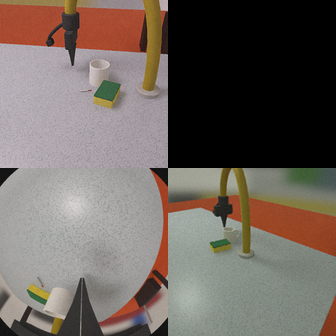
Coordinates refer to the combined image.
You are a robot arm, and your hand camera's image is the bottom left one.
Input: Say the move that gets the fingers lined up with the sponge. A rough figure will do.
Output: Left: 16 cm, down: 12 cm.
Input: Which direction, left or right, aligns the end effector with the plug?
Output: Left.
